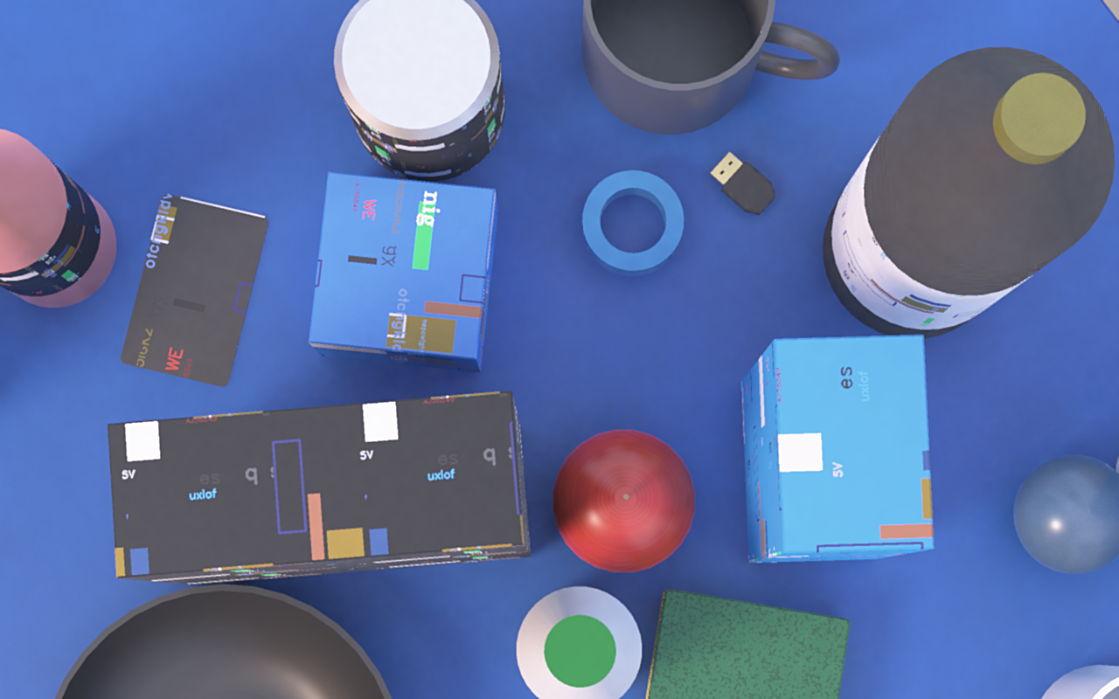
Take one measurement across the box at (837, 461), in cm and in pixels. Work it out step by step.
Real span ≈ 9.3 cm
Edge pixels: (832, 337), (841, 559)
Apparent span = √((841 − 832)² + (559 − 337)²) = 222 px
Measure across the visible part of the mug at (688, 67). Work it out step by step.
Real span ≈ 12.0 cm
Edge pixels: (584, 67), (837, 67)
Apparent span = 837 − 584 = 253 px
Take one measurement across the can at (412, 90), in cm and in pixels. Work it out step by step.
Real span ≈ 7.4 cm
Edge pixels: (340, 90), (503, 90)
Apparent span = 503 − 340 = 163 px
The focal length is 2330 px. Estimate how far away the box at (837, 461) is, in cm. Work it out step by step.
Depth = focal length × real span / apparent span = 2330 × 9.3 / 222 = 97.6 cm
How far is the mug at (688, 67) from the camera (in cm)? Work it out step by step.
Depth = focal length × real span / apparent span = 2330 × 12.0 / 253 = 110.5 cm
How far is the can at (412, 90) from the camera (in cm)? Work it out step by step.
Depth = focal length × real span / apparent span = 2330 × 7.4 / 163 = 105.8 cm
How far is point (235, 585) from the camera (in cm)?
108.0
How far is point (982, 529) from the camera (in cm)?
112.5
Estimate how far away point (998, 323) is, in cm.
113.6
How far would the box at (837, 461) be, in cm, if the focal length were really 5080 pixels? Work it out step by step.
Depth = focal length × real span / apparent span = 5080 × 9.3 / 222 = 212.8 cm
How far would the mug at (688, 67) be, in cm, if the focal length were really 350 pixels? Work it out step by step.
Depth = focal length × real span / apparent span = 350 × 12.0 / 253 = 16.6 cm
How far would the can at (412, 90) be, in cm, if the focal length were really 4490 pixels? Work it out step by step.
Depth = focal length × real span / apparent span = 4490 × 7.4 / 163 = 203.8 cm
